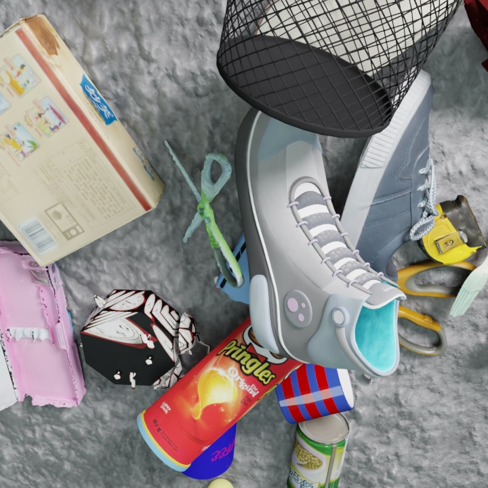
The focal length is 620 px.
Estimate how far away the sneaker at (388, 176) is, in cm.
60.3
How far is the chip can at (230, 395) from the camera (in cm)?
68.9
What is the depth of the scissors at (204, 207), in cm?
62.0
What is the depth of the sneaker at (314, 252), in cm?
55.0
